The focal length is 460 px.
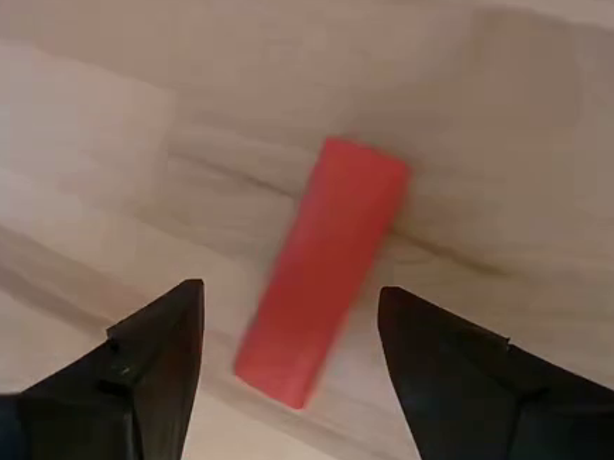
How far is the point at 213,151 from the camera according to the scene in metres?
0.15

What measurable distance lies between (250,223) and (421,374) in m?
0.08

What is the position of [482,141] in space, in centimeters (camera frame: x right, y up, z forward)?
(4.9, 2.5, 13.3)

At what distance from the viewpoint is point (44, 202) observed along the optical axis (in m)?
0.17

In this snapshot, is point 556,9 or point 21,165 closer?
point 556,9

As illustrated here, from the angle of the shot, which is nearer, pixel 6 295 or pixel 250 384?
pixel 250 384

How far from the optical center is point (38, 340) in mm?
170

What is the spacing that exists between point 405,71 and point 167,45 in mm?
80

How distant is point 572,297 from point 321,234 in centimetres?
6.9

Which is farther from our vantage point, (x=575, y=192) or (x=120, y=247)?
(x=120, y=247)

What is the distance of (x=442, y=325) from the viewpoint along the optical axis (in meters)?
0.09

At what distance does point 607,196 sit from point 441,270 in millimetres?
46

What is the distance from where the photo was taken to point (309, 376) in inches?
5.31

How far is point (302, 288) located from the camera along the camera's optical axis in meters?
0.13

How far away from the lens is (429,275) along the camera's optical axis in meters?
0.14

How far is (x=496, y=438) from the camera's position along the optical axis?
0.223 feet

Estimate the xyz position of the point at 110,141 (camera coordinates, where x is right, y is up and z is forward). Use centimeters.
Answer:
(-7.1, 3.2, 15.9)

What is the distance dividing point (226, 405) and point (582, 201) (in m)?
0.12

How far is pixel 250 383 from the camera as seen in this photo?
0.14 metres

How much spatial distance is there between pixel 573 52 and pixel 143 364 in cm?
13.1

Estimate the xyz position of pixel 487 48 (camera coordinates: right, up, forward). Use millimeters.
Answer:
(50, 50, 131)
